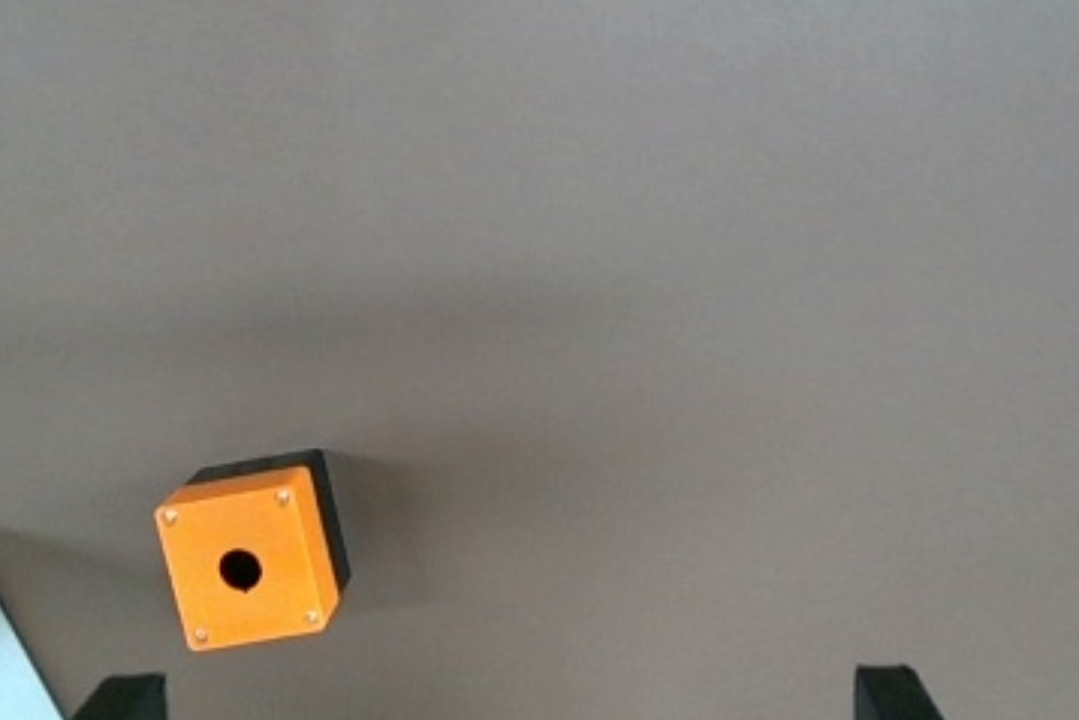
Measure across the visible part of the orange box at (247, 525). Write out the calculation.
Real span ≈ 9.0 cm
Edge pixels: (234, 465), (272, 635)
Span in the image = √((272 − 234)² + (635 − 465)²) = 174 px
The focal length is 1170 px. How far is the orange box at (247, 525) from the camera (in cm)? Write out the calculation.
Distance from the camera = focal length × real span / span in the image = 1170 × 9.0 / 174 = 60.5 cm
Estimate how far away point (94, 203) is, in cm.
61.8
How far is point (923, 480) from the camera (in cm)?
63.5
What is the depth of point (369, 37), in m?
0.603
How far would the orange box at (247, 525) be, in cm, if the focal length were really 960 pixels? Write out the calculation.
Distance from the camera = focal length × real span / span in the image = 960 × 9.0 / 174 = 49.7 cm
